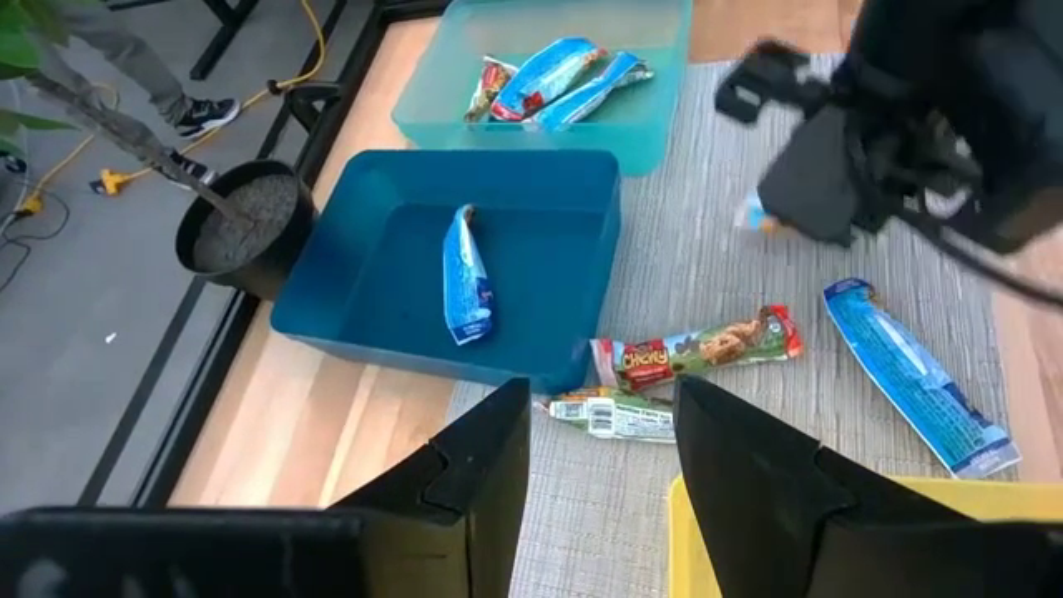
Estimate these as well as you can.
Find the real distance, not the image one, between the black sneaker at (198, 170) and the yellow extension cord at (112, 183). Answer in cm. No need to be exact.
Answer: Roughly 50 cm.
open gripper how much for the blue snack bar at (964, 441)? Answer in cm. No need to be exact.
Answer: Roughly 4 cm.
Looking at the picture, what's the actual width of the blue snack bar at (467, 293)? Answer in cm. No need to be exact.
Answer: Roughly 4 cm.
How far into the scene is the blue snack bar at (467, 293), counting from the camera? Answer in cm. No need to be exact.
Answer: Roughly 44 cm.
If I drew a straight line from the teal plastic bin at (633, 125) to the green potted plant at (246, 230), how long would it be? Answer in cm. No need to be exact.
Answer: Roughly 34 cm.
